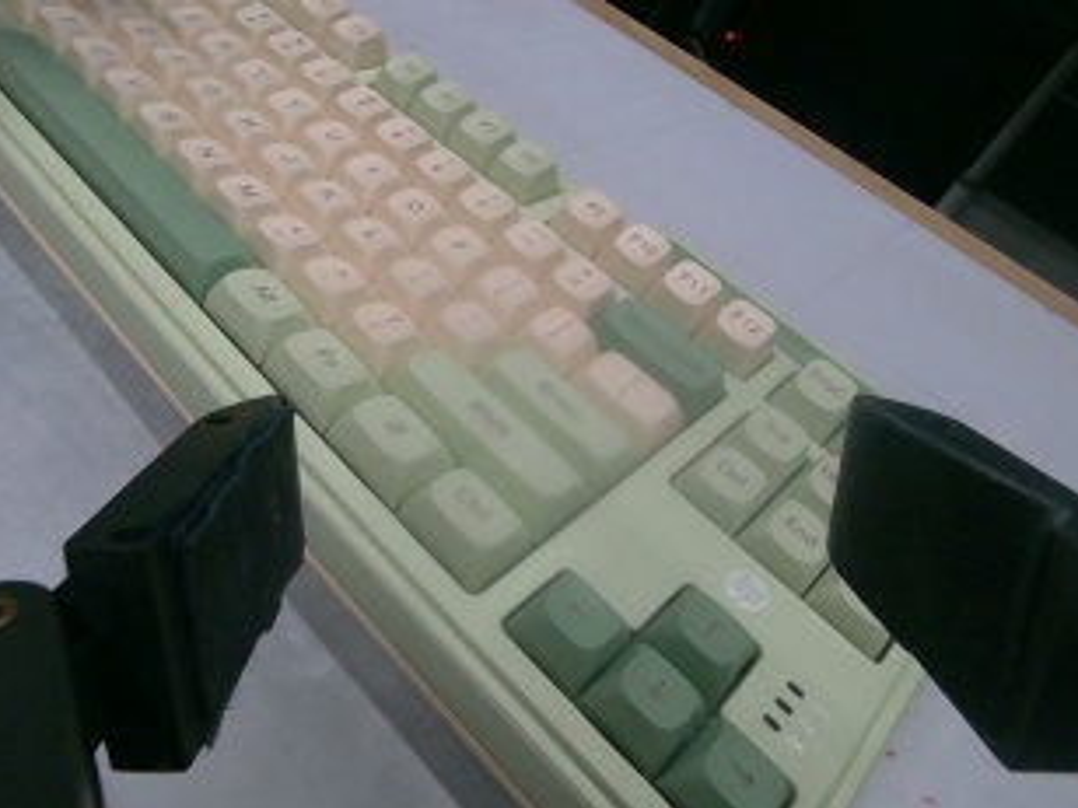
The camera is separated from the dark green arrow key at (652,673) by 136 millimetres.
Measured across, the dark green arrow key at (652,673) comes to 17 millimetres.
